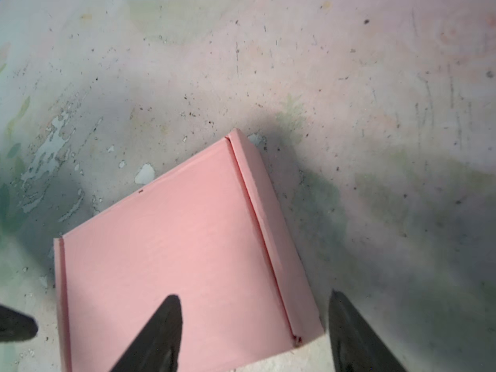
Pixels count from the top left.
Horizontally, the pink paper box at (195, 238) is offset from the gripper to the left.
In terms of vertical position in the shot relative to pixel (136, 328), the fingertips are further up.
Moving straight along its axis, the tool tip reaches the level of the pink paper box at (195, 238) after 2.0 in.
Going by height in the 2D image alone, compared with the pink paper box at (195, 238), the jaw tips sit lower.
